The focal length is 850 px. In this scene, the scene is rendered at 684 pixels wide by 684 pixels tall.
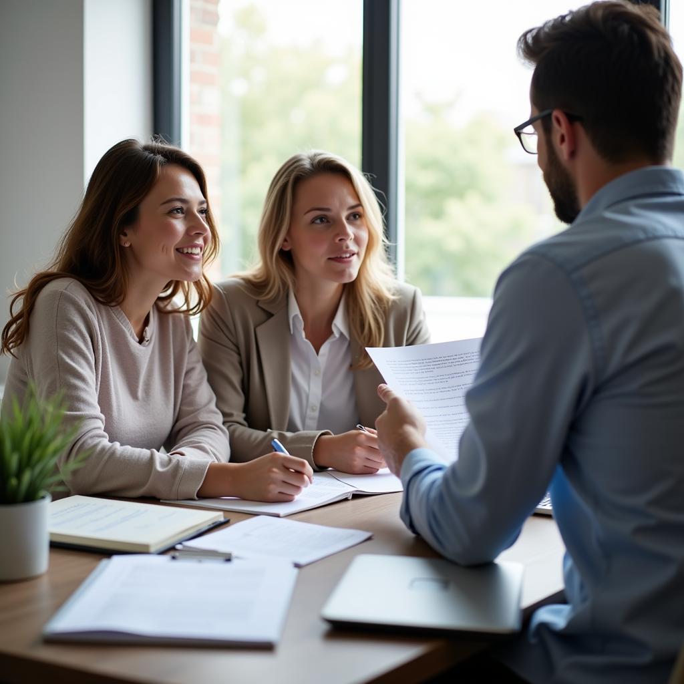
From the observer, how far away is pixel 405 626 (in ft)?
3.34

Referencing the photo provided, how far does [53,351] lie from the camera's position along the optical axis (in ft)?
5.84

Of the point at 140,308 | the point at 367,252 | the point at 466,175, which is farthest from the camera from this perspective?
the point at 466,175

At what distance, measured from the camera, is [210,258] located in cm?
228

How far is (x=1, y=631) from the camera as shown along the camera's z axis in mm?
1030

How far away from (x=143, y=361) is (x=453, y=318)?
5.19 ft

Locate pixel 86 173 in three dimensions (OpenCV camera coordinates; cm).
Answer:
(-97, -64, 323)

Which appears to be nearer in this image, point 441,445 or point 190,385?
point 441,445

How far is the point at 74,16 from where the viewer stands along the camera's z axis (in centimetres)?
319

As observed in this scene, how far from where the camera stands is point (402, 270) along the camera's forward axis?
315cm

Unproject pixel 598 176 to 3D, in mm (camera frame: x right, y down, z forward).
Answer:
(356, -230, 1179)

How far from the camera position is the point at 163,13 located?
3443mm

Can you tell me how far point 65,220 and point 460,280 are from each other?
2.86m

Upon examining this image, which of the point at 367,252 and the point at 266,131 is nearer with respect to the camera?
the point at 367,252

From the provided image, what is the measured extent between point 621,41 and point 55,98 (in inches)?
104

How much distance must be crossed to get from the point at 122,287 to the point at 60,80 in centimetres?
161

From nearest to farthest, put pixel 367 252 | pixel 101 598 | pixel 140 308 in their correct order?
pixel 101 598
pixel 140 308
pixel 367 252

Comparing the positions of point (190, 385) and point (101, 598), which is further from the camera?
point (190, 385)

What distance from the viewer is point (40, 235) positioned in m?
3.37

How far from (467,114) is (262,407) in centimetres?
239

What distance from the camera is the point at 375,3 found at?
2875 millimetres

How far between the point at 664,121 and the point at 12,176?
2.86 metres

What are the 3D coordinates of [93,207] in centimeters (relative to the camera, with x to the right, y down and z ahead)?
(-60, -32, 205)
